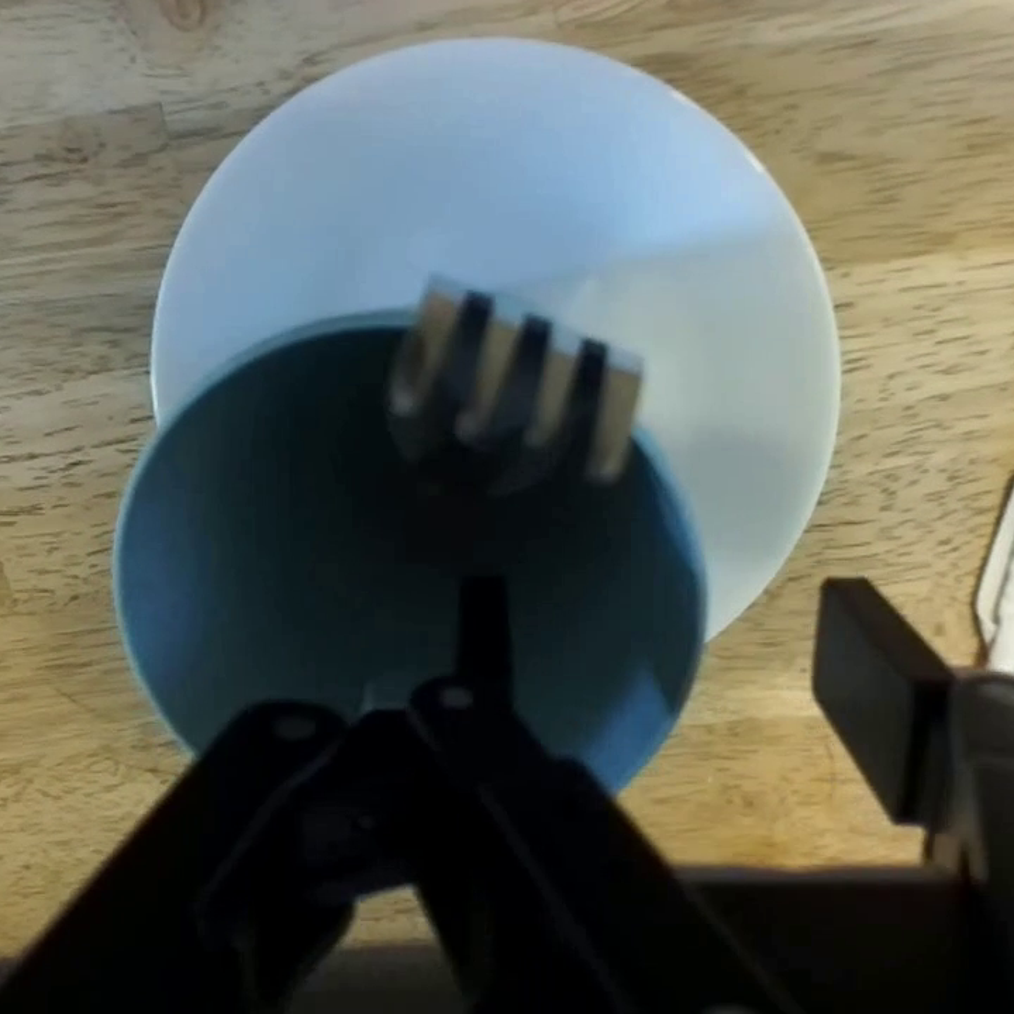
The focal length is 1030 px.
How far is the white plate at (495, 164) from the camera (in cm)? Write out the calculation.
Real size ≈ 16.5 cm
Edge pixels: (214, 173), (836, 416)
Size in the image = √((836 − 214)² + (416 − 173)²) = 668 px
Depth = focal length × real size ÷ size in the image = 1030 × 16.5 ÷ 668 = 25.4 cm
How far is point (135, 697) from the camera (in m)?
0.32
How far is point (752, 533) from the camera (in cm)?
27.2
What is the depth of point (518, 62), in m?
0.24
